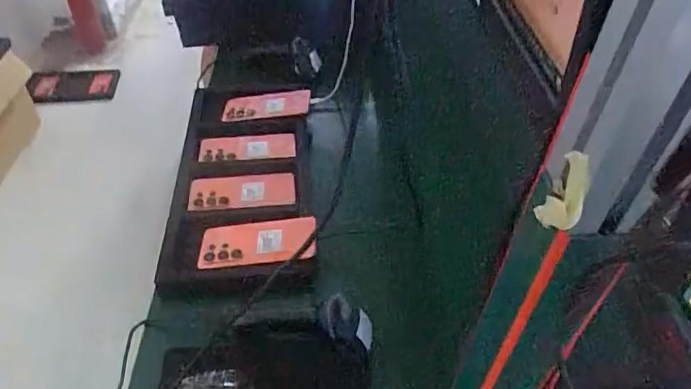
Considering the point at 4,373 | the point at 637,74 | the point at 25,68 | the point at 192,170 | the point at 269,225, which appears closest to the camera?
the point at 637,74

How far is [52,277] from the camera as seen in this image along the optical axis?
1.72 metres

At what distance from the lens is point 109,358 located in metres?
1.71

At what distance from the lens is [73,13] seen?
2330 mm

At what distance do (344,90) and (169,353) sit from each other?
0.54 m

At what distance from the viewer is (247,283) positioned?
0.70 metres

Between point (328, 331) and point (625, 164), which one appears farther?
point (328, 331)

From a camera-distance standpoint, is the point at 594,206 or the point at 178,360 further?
the point at 178,360

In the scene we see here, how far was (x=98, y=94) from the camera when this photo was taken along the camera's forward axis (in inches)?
91.30

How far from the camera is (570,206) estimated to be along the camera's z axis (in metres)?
0.24

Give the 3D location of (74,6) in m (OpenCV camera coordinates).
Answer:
(-1.213, -0.841, 2.288)

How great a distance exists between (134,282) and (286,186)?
117.5 centimetres

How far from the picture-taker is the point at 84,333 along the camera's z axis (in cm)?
169.9

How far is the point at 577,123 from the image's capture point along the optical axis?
23.7 cm

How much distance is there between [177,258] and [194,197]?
112 mm

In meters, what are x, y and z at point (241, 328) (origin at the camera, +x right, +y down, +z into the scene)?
(-0.130, 0.167, 0.637)

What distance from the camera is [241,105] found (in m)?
0.99

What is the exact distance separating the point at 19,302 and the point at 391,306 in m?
1.57

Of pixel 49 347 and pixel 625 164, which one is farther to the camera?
pixel 49 347

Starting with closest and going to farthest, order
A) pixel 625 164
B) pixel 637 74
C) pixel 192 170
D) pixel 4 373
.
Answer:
pixel 637 74, pixel 625 164, pixel 192 170, pixel 4 373

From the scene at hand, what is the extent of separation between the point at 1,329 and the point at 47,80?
3.738 feet

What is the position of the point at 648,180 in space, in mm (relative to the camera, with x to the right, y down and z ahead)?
(138, -6, 233)

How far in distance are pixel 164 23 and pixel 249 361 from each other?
6.701 feet
